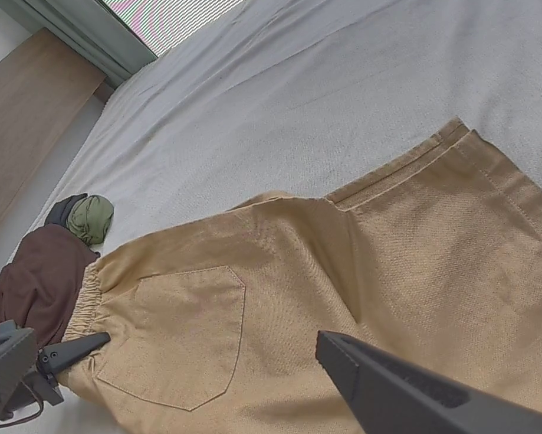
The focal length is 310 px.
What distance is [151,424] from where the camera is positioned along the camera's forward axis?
0.631 feet

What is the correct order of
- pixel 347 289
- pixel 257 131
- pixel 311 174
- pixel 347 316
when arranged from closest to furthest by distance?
pixel 347 316, pixel 347 289, pixel 311 174, pixel 257 131

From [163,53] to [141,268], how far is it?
1.125 metres

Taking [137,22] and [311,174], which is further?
[137,22]

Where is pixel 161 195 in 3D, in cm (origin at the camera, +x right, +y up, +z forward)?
(-16.9, 3.2, 45.8)

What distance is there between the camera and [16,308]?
402 mm

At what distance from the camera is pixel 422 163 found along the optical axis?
0.242 meters

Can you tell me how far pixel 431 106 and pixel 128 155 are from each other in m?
0.591

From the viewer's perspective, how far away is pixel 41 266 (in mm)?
450

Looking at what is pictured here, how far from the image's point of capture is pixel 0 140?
0.750 m

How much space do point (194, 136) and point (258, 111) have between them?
0.135 meters

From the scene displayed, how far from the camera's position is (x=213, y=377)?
0.710ft

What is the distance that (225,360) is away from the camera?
22.4cm

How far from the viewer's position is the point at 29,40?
883 mm

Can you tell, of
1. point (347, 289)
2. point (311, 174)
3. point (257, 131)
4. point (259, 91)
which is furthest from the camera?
point (259, 91)

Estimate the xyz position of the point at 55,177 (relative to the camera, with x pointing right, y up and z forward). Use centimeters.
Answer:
(-79.0, 13.6, 93.9)

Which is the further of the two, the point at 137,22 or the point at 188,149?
the point at 137,22

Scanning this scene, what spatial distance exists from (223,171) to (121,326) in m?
0.233

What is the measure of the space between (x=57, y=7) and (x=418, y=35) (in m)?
1.322

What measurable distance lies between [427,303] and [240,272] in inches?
5.62

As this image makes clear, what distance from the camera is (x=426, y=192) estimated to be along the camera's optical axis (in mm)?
232

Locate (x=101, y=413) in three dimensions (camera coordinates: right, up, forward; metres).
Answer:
(-0.168, -0.223, 0.272)

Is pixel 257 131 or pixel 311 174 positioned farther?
pixel 257 131
